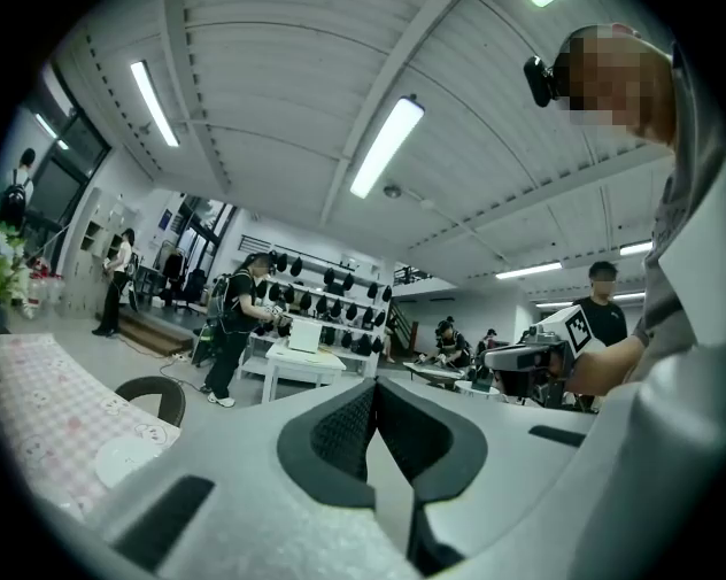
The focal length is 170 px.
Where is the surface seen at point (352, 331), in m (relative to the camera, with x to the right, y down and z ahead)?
(-0.166, 0.624, 2.571)

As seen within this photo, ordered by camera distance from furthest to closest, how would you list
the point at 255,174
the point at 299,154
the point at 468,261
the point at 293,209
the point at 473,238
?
the point at 468,261 > the point at 293,209 > the point at 473,238 > the point at 255,174 > the point at 299,154

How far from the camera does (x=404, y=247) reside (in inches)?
145.14

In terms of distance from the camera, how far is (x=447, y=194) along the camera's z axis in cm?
196.5

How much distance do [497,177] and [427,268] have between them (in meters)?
2.581

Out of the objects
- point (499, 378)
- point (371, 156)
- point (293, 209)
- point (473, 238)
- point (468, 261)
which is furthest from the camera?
point (468, 261)

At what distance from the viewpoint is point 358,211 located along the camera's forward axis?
2.848 m

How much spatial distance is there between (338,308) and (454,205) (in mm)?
2221

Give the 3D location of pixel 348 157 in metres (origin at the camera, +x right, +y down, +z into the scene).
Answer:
(-0.159, -1.368, 1.555)

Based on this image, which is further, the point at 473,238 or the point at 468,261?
the point at 468,261

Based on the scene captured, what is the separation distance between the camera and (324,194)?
2563mm

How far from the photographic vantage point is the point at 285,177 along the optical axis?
89.22 inches

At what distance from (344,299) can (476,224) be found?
7.353 feet

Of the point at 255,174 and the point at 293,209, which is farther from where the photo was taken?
the point at 293,209

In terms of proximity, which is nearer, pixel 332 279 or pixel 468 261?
pixel 332 279

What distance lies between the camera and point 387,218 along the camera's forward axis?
9.386ft

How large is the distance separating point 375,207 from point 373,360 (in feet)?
8.318

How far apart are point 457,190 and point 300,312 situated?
8.691 ft

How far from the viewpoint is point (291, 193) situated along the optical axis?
2645 millimetres

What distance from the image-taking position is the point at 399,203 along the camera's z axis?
2.399 metres

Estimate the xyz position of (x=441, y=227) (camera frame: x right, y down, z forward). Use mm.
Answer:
(1321, -1057, 2692)

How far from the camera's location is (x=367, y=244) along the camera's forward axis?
346.8cm

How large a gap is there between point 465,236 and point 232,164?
381.3cm
